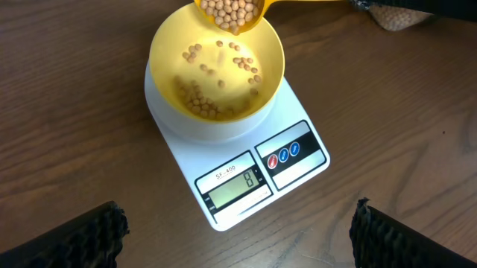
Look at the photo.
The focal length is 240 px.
Give me the side offset to the bowl near (168, 60), measured from the fingertips. A rough figure will do. Left 7 cm.
Give me the side offset to the scale near (205, 152), measured from the fingertips. A rough figure will do. Left 4 cm.
How far ahead of the fingertips is the scale near (205, 152), measured along the gripper's pointing direction? A rough figure will do. 15 cm.
how much further forward from the fingertips to the bowl near (168, 60)
A rough figure will do. 17 cm.
